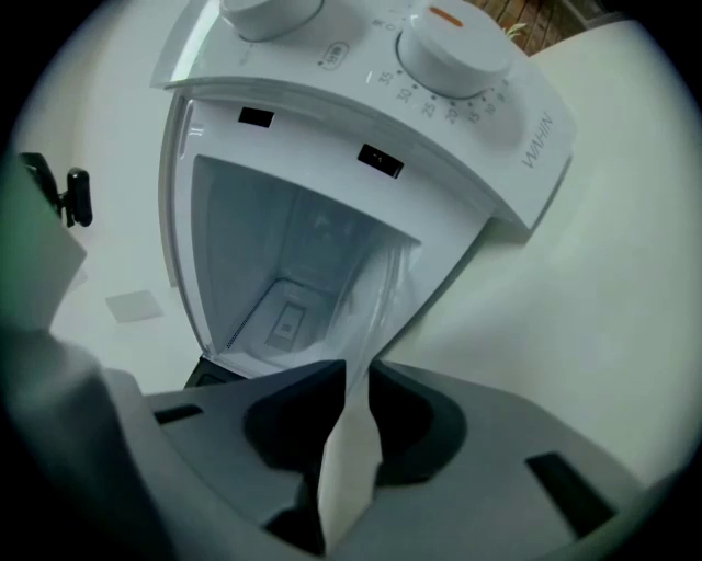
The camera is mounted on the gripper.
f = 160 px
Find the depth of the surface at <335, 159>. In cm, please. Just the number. 7.8
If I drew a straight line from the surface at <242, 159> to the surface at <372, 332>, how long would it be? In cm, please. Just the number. 17.4
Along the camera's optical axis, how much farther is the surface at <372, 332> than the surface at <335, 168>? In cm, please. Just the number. 7.9
